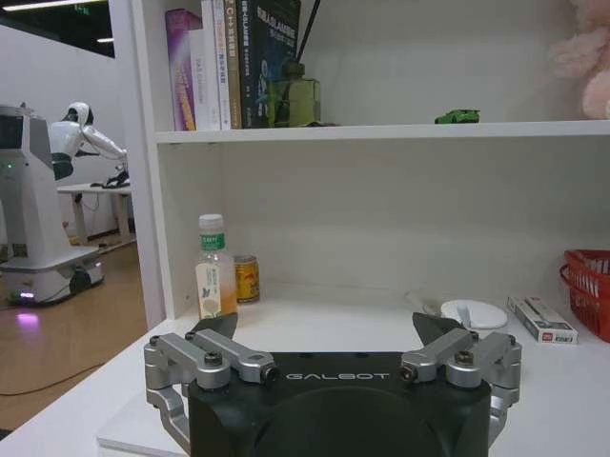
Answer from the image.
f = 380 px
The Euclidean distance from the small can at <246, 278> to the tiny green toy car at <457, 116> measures 47.9cm.
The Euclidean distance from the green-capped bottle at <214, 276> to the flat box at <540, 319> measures 56.2cm.
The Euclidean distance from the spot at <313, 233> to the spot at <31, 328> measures 228.9cm.
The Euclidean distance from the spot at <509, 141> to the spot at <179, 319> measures 71.6cm.
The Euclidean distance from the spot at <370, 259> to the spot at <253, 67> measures 46.1cm.
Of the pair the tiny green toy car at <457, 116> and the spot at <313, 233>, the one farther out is the spot at <313, 233>.
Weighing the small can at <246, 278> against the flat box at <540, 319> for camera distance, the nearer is the flat box.
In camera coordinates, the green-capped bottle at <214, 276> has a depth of 63.6cm.
